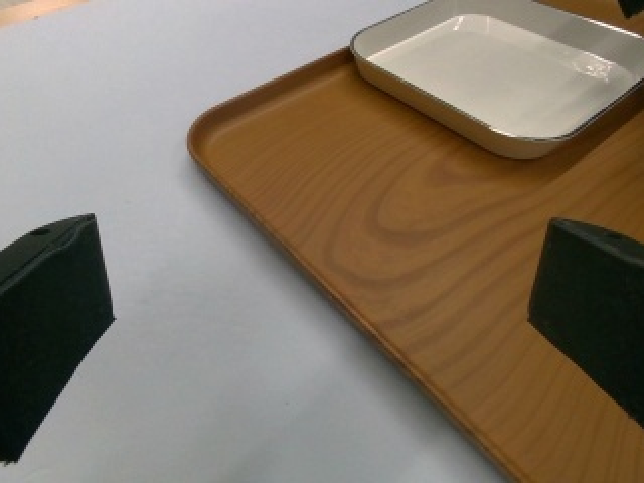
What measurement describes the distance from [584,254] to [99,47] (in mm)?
362

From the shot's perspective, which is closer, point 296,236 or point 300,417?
point 300,417

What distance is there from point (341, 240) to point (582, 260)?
5.18 inches

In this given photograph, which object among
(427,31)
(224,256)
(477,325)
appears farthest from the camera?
(427,31)

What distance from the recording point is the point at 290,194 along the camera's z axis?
22.6 cm

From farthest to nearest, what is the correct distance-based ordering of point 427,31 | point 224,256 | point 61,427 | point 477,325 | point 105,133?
point 427,31 > point 105,133 > point 224,256 > point 477,325 > point 61,427

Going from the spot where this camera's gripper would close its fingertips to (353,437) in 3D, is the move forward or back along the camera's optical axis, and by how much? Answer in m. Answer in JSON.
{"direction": "forward", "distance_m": 0.043}

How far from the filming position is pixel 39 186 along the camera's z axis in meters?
0.229

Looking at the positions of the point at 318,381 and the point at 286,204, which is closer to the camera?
the point at 318,381

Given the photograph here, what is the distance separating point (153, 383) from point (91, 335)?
92 millimetres

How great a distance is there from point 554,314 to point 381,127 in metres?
0.191

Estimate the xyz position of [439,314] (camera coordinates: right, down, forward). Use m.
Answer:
(0.048, 0.030, 0.184)

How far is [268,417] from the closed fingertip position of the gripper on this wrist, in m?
0.081

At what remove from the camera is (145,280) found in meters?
0.193

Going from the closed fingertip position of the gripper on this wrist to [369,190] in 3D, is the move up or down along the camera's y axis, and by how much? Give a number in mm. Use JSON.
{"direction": "up", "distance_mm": 29}

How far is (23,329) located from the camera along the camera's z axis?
6.4 cm

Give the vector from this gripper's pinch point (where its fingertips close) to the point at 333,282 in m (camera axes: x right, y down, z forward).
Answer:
(0.003, 0.016, 0.080)

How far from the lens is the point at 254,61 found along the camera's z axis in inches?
12.34

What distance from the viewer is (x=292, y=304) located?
18.8 centimetres

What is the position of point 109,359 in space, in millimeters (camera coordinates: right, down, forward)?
(-86, 48, 170)

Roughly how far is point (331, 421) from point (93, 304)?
0.103 meters

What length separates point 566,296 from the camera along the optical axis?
0.277 feet

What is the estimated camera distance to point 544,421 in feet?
0.520

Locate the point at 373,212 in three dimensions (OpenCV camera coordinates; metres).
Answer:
(0.025, -0.014, 0.219)

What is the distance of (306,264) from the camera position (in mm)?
190

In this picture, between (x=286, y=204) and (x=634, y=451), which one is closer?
(x=634, y=451)

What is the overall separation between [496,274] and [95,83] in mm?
283
